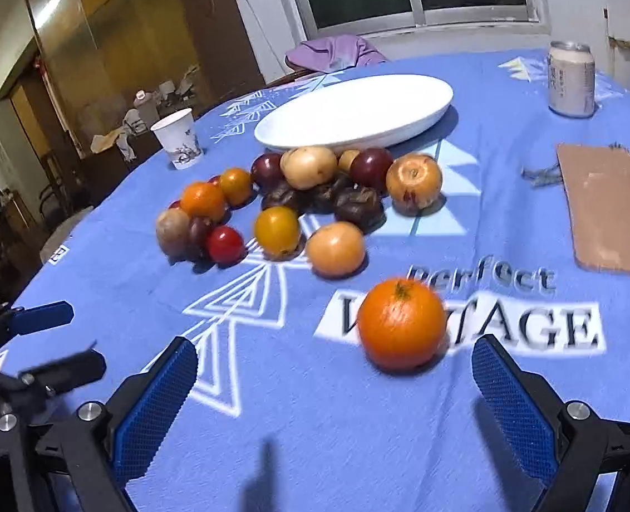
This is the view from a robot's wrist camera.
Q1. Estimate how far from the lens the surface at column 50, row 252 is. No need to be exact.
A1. That's 58 inches.

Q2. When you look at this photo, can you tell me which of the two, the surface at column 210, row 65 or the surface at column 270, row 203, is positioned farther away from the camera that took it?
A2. The more distant is the surface at column 210, row 65.

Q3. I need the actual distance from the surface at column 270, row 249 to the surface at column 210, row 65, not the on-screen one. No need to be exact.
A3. Looks like 52 inches.

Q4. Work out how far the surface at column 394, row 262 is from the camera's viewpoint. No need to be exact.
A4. Depth: 9 inches.

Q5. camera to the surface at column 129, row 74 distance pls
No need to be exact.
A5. About 55 inches from the camera.

